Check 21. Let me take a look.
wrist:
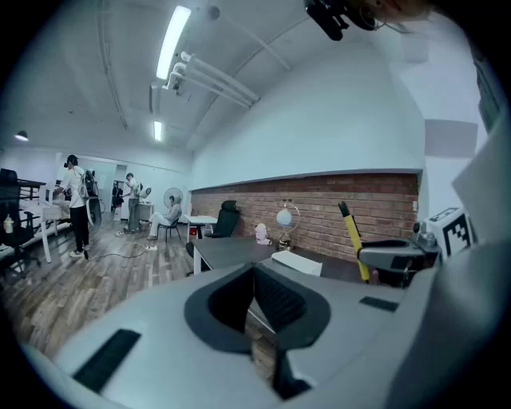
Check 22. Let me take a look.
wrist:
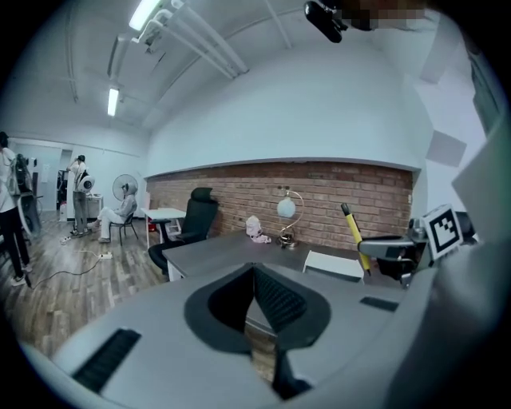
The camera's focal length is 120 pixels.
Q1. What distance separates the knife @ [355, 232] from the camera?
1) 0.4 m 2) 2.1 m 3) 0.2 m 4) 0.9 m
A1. 3

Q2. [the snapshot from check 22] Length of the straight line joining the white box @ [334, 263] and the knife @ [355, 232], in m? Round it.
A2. 0.4 m

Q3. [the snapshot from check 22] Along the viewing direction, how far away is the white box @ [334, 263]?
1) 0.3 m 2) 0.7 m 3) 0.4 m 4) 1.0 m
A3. 3

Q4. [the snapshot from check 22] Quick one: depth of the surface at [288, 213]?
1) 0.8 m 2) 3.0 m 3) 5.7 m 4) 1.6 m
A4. 1

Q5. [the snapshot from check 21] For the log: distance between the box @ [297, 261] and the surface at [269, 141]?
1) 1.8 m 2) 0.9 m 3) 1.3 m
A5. 3

